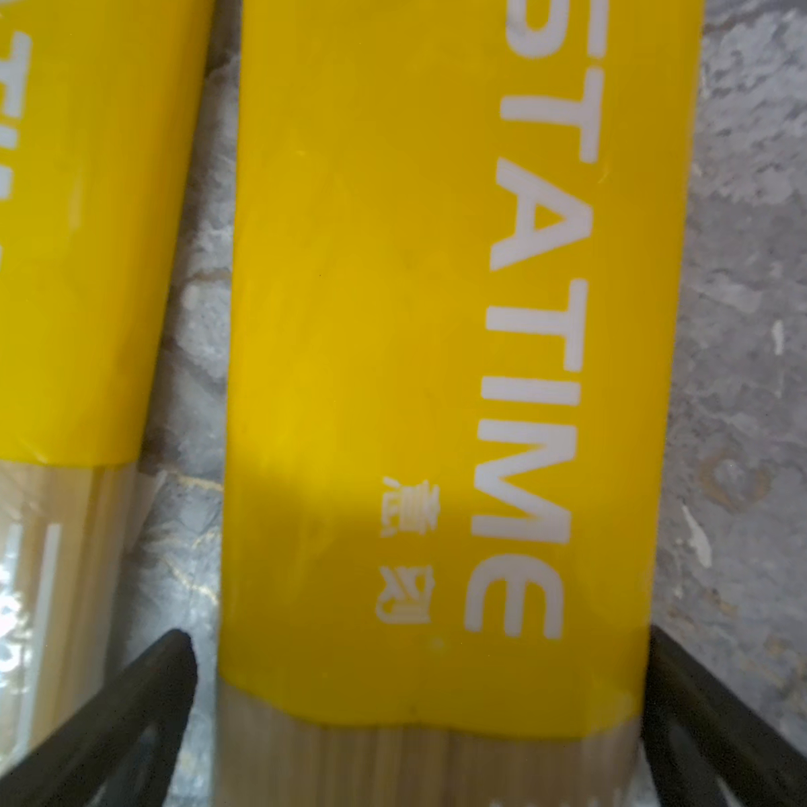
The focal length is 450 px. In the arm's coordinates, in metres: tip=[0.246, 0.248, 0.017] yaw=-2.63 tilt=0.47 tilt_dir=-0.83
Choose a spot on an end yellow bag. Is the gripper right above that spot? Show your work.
End yellow bag: pixel (425, 351)
Spot straight below the gripper: (403, 652)
Error right in the picture ≈ 0.006 m
Error up in the picture ≈ 0.057 m
Picture right, in the arm's axes = (cos(yaw), sin(yaw)) = (cos(-2.63), sin(-2.63)) = (-0.872, -0.490)
Picture up, in the arm's axes = (-sin(yaw), cos(yaw)) = (0.490, -0.872)
Move = error right × picture right + error up × picture up = 0.006 × (-0.872, -0.490) + 0.057 × (0.490, -0.872) = (0.023, -0.053) m
Target = tip + move = (0.246, 0.248) + (0.023, -0.053) = (0.269, 0.195) m
Distance to move = √(0.023² + (-0.053)²) = 0.058 m
Lined up (within 0.02 m)? 0.058 ≥ 0.02, so no
